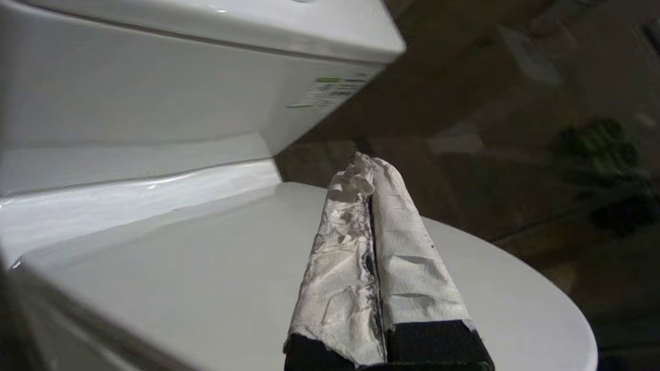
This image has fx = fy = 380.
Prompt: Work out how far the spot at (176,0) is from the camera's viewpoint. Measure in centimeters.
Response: 25.4 centimeters

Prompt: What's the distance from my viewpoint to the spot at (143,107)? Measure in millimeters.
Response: 357 millimeters

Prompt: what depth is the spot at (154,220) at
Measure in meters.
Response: 0.499 meters

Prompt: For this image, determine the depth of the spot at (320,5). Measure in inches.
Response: 15.0 inches

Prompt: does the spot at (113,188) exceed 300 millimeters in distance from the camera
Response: yes

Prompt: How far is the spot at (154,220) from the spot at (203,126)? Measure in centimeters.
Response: 15.2 centimeters

